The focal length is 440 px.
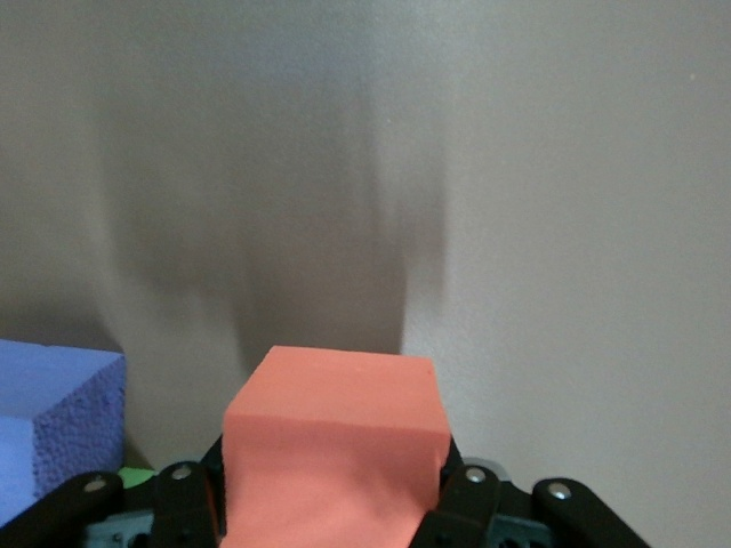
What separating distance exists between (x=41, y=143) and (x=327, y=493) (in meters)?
0.183

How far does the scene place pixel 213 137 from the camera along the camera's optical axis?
0.186 metres

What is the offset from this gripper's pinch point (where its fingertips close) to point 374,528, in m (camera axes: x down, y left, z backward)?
(0.005, -0.012, 0.045)

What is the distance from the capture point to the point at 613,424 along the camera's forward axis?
221 millimetres

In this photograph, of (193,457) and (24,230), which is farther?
(193,457)

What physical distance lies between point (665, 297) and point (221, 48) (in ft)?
0.745

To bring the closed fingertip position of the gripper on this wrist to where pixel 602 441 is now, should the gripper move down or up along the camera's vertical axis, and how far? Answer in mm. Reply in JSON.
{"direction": "down", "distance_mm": 20}

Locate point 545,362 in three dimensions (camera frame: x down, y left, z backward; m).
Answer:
(0.040, -0.085, -0.213)

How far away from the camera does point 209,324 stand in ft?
0.666

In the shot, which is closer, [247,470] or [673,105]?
[247,470]

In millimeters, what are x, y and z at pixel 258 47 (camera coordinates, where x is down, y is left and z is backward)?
(-94, 45, -179)

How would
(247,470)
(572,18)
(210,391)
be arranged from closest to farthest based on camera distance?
(247,470), (572,18), (210,391)

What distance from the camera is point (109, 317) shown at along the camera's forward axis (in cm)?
20.1

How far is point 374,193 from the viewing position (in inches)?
7.60

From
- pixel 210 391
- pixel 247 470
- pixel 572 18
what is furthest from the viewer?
pixel 210 391

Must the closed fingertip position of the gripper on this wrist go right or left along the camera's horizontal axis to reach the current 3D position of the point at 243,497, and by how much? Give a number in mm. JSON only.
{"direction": "left", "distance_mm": 23}

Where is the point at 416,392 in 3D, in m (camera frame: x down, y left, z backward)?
(0.036, -0.015, -0.142)

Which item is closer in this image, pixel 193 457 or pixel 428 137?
pixel 428 137

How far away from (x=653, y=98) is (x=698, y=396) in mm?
146

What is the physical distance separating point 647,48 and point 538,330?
0.129 meters

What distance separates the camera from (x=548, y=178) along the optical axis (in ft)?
0.637

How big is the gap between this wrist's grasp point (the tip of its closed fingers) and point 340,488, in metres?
0.048

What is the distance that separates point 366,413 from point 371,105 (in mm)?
127

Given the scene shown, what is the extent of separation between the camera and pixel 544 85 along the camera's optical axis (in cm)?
18.6

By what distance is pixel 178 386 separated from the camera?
0.209 metres

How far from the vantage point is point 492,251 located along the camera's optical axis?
0.200m

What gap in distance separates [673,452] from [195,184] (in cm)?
26.7
